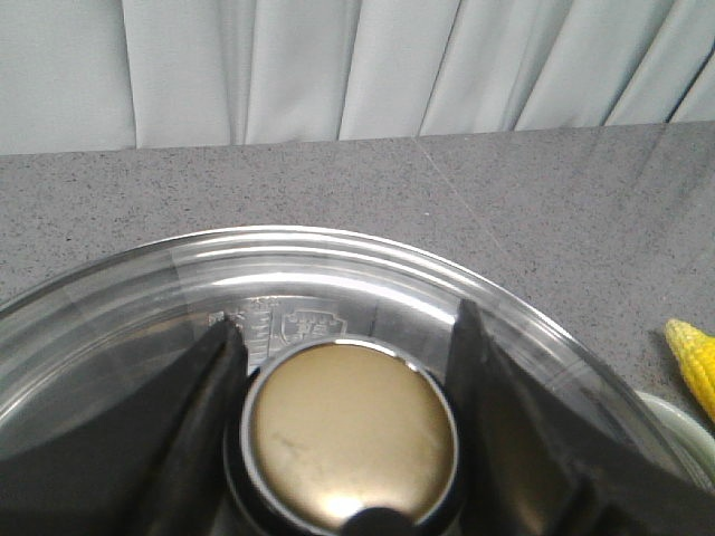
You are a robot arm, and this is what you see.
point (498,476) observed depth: 8.8 cm
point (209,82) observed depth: 45.9 cm
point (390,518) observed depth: 8.1 cm
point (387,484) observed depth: 8.8 cm
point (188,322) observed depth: 19.8 cm
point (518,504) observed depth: 8.1 cm
